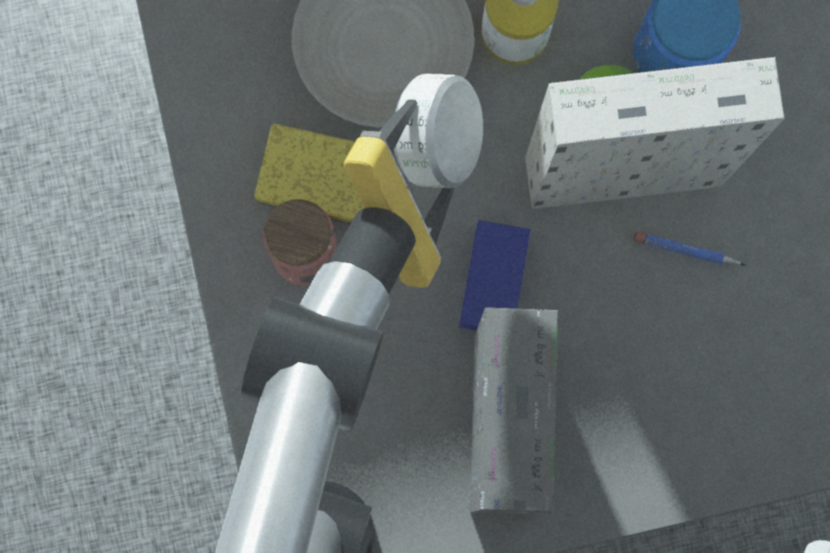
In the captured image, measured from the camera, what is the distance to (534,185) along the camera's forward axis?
165.6 centimetres

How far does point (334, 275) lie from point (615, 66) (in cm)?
52.9

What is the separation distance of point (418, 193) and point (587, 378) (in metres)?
0.24

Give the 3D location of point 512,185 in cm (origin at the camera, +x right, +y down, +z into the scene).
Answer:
(9.3, -8.7, 171.7)

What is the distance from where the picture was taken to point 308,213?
5.177 feet

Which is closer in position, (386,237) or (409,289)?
(386,237)

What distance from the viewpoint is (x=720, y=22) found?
1605mm

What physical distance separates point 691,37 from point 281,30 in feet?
1.31

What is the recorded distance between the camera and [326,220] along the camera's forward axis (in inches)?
62.10

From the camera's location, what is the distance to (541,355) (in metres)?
1.47

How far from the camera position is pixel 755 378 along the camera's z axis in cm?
169.2

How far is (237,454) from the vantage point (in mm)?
1679

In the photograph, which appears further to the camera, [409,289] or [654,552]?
[654,552]

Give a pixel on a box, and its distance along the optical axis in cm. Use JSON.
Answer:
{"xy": [514, 412], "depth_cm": 146.3}

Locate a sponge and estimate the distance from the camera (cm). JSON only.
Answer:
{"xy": [308, 172], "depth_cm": 169.1}

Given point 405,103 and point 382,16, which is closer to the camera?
point 405,103

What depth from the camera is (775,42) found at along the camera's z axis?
1.74 metres

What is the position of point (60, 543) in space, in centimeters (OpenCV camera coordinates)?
(-46.8, 35.3, 236.8)

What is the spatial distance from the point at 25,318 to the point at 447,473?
92.6 cm
